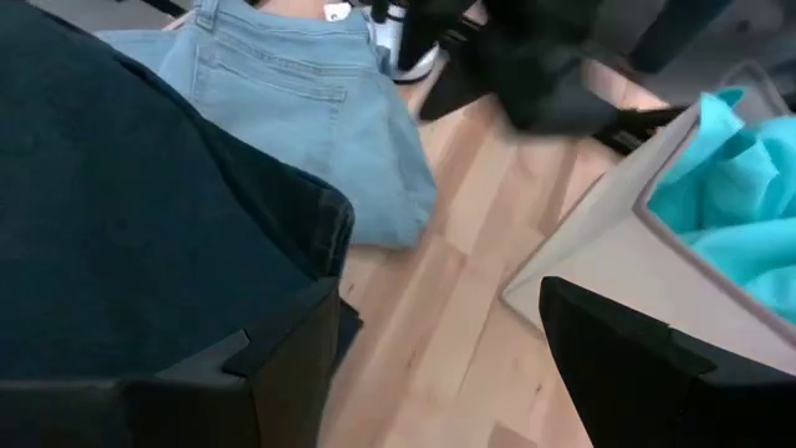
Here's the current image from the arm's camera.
### Guess how far the turquoise cloth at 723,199 is from the lens. Use mm.
346

### In this picture, the dark garment at 169,232 is left of the gripper or right?
left

### gripper pushed 200 mm where it points... still short of the dark garment at 169,232?
No.

